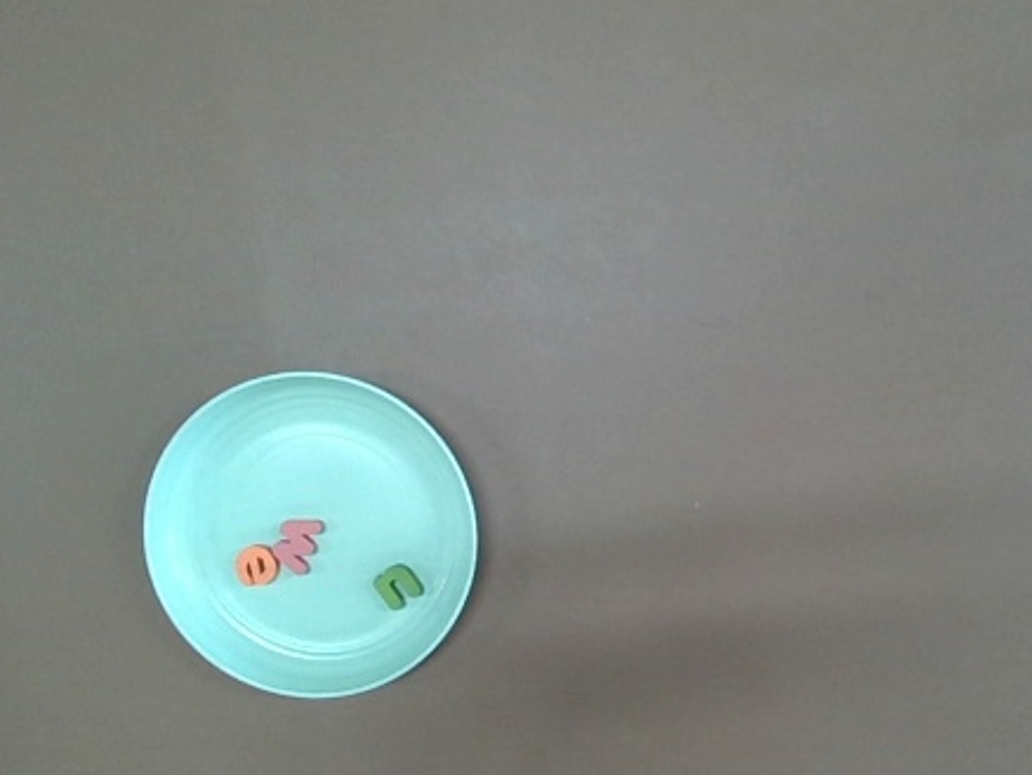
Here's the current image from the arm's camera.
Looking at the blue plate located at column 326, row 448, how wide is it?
approx. 19.9 centimeters
